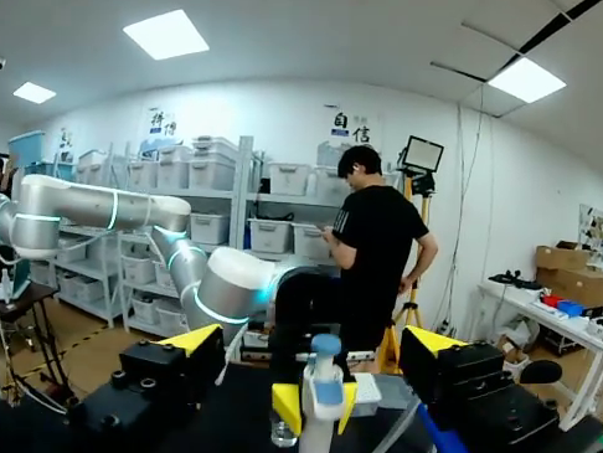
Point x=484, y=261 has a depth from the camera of 229.6 centimeters.
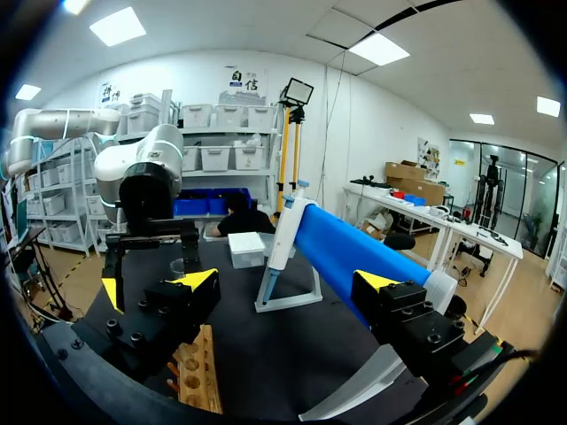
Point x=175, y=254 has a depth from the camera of 57.4 centimeters.
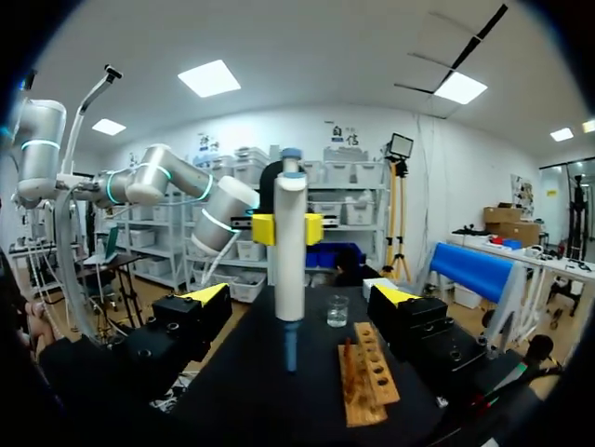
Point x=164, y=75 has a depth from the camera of 136.6 centimeters.
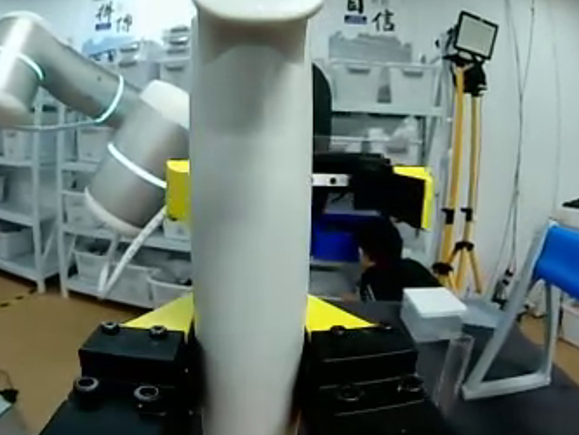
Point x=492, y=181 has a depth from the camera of 237.2 centimeters.
